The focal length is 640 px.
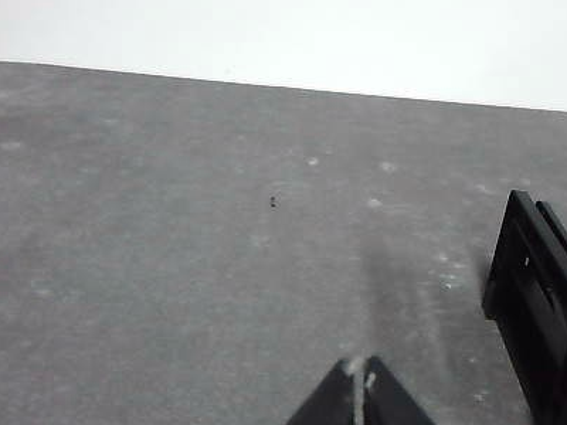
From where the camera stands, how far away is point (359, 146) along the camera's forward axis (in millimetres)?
587

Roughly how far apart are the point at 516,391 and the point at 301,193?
238mm

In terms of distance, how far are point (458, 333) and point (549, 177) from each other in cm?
26.2

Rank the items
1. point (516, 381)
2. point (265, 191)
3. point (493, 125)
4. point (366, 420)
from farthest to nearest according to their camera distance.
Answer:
point (493, 125) → point (265, 191) → point (516, 381) → point (366, 420)

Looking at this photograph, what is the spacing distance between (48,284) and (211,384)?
0.413ft

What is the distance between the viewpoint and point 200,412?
0.967 feet

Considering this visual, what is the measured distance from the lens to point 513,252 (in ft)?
1.091

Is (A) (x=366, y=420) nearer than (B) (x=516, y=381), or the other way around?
(A) (x=366, y=420)

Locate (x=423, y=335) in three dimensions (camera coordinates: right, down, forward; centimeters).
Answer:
(7.7, 6.8, 34.8)

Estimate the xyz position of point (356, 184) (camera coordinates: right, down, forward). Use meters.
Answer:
(0.059, -0.022, 0.516)

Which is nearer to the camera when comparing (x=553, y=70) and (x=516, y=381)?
(x=516, y=381)

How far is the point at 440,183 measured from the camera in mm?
528

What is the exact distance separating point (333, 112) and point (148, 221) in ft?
0.928

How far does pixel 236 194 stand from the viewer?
490mm

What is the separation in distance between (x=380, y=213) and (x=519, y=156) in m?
0.196

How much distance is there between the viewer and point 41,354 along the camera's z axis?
0.327 m

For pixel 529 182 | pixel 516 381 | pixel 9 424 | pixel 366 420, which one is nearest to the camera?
pixel 366 420

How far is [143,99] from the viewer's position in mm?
662

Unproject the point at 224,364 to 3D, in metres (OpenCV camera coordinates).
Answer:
(-0.029, 0.076, 0.324)

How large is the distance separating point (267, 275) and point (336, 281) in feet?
0.139

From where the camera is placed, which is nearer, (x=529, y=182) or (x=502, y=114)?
(x=529, y=182)

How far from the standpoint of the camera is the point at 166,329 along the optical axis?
13.65 inches

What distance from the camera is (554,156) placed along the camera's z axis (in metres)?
0.594
